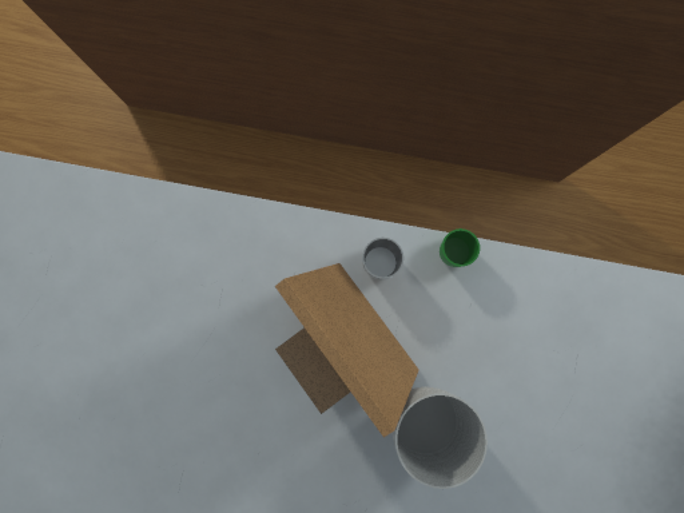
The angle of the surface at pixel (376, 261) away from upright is 90 degrees.
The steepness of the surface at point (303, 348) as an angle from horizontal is 0 degrees.
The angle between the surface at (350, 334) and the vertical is 18 degrees.
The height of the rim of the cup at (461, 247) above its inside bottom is 3.4 centimetres.
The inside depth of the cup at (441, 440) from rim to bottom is 10.8 centimetres.
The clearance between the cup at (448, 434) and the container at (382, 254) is 13.5 centimetres.
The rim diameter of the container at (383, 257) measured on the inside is 4.7 centimetres.
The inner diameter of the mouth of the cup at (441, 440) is 9.1 centimetres.
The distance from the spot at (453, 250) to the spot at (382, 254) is 9.3 centimetres.
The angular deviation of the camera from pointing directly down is 8 degrees.
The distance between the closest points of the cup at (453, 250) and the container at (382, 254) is 5.0 centimetres.
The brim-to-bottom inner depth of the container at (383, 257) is 4.7 centimetres.
